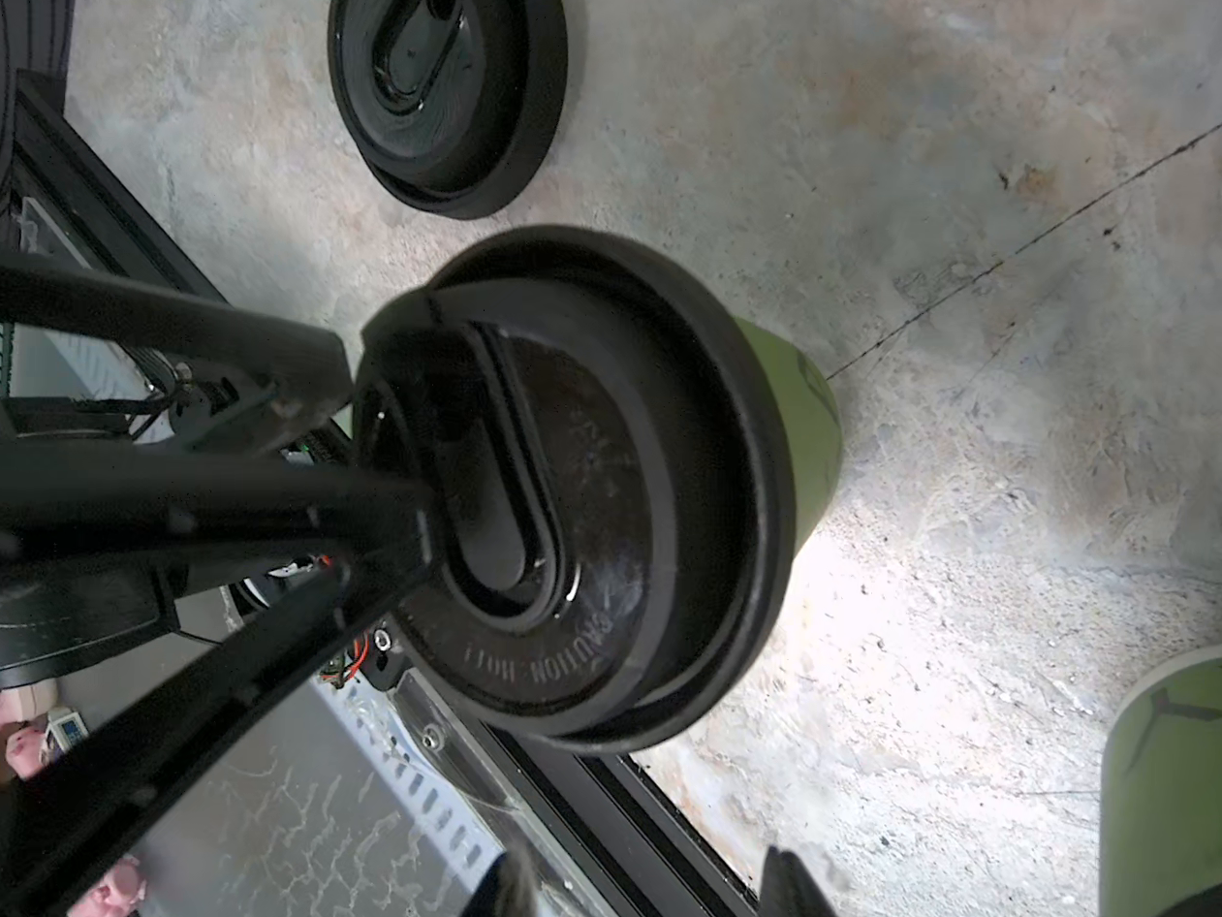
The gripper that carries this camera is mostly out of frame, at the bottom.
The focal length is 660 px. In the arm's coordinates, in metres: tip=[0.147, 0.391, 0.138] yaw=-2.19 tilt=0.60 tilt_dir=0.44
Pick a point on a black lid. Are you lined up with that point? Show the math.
Black lid: at (451, 46)
Spot straight below the gripper: (848, 614)
Gap right in the image ≈ -0.123 m
Gap up in the image ≈ 0.164 m
Image right, in the arm's axes = (cos(yaw), sin(yaw)) = (cos(-2.19), sin(-2.19)) = (-0.580, -0.814)
Image up, in the arm's axes = (-sin(yaw), cos(yaw)) = (0.814, -0.580)
Move = gap right × image right + gap up × image up = -0.123 × (-0.580, -0.814) + 0.164 × (0.814, -0.580) = (0.205, 0.005) m
Target = tip + move = (0.147, 0.391) + (0.205, 0.005) = (0.352, 0.396) m
Distance to move = √(0.205² + 0.005²) = 0.205 m
Lined up (within 0.02 m)? 0.205 ≥ 0.02, so no
